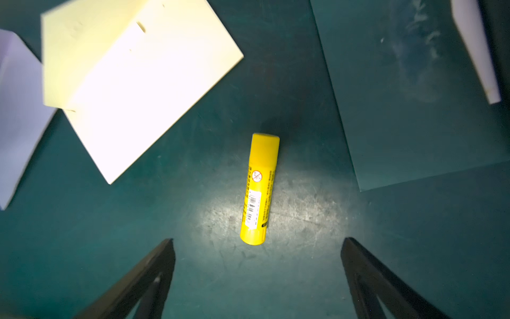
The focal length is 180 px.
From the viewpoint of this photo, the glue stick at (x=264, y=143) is 15.9 cm away.
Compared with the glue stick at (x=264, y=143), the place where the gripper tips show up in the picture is lower.
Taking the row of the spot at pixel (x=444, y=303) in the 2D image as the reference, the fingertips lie above it.
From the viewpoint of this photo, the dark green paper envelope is 15.5 cm away.
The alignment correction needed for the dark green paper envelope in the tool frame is 14.1 cm to the right and 3.4 cm up.
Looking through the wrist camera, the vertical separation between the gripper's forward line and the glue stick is 2.1 cm up.
